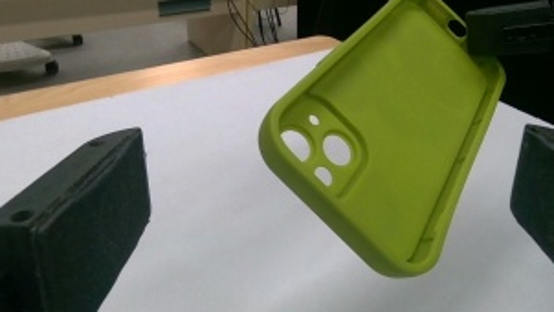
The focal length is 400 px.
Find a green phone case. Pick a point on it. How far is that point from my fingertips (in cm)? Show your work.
Where the fingertips would meet: pixel (323, 144), depth ≈ 11.4 cm
Green phone case: pixel (373, 131), depth ≈ 16.1 cm
Ahead = object depth − fingertip depth = 16.1 − 11.4 = 4.7 cm
Right of the fingertips ≈ 2.4 cm
Down from the fingertips ≈ -0.2 cm
Straight-line distance = √(ahead² + right² + down²) = √(4.7² + 2.4² + (-0.2)²) = 5.3 cm
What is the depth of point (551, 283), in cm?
26.7
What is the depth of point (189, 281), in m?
0.247
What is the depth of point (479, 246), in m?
0.289
